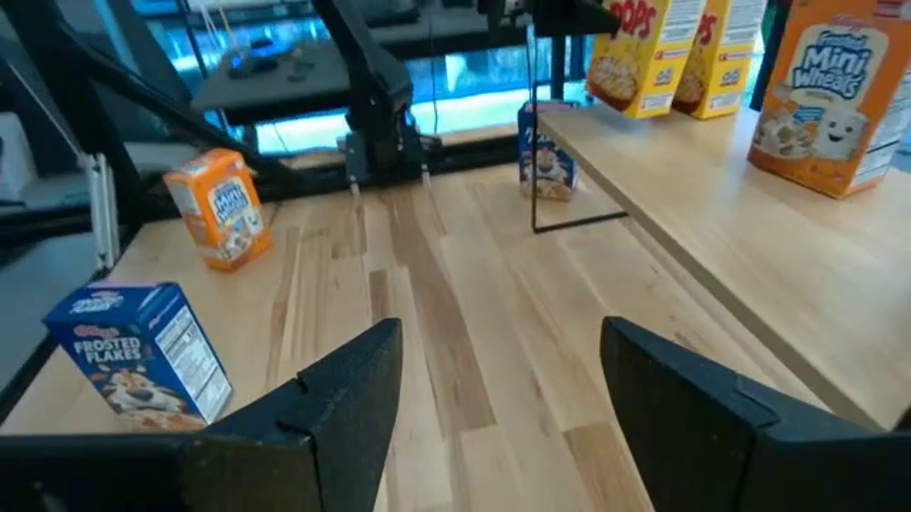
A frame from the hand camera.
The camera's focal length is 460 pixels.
Input: Looking through the gripper camera, what's the vertical distance between the gripper's aim line and the yellow box at pixel <641, 56>?
Output: Shift 7.7 cm up to line up.
Input: How far is the yellow box at pixel <641, 56> displaced sideways from the gripper fingers?
Output: 13.4 cm right.
Input: Test item: indicate whether the orange-red cardboard cereal box at pixel <836, 107> is located left or right of the gripper.
Output: Going by the photo, right.
Input: Question for the scene: gripper goes 30 cm ahead in its facing direction — is the small blue cardboard cereal box at pixel <124, 327> still beyond it? (yes/no)
Output: no
Input: From the tips of the fingers, how far forward along the approach axis is the orange-red cardboard cereal box at pixel <836, 107>?
Output: That'd be 20.7 cm.
Input: Does reaching the small blue cardboard cereal box at pixel <124, 327> mean moving the hand left or right?
Output: The answer is left.
Input: Say whether I should move up or down, in my camera's view, to point at the orange-red cardboard cereal box at pixel <836, 107>.
Output: It's up.
